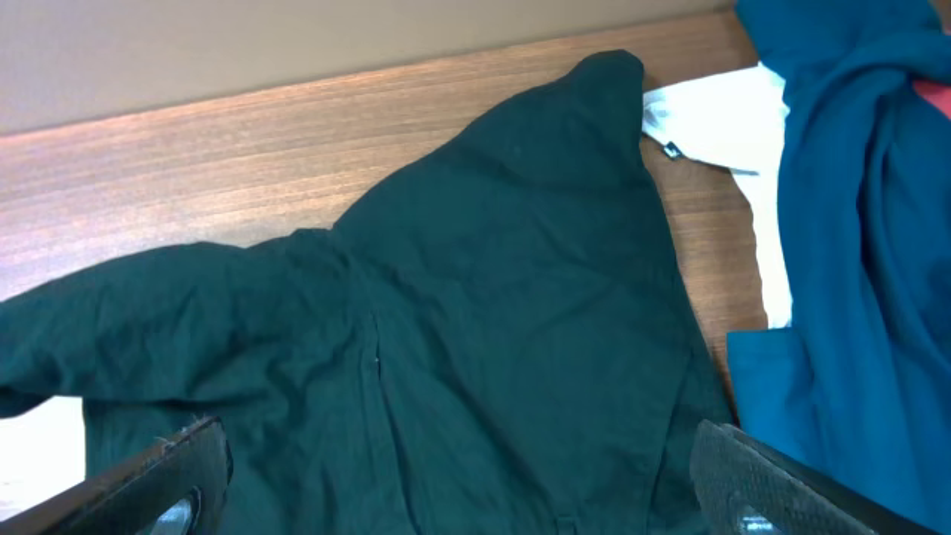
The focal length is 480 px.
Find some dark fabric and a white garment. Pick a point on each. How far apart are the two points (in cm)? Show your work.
Dark fabric: pixel (440, 354), depth ~ 38.6 cm
White garment: pixel (718, 113), depth ~ 45.3 cm
Difference across the image ~ 33.6 cm
Depth difference = 45.3 - 38.6 = 6.7 cm
Distance = sqrt(difference across the image**2 + depth difference**2) = sqrt(33.6**2 + 6.7**2) = 34.3 cm
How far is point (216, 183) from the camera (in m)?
0.50
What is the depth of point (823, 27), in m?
0.45
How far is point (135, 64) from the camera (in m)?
0.50
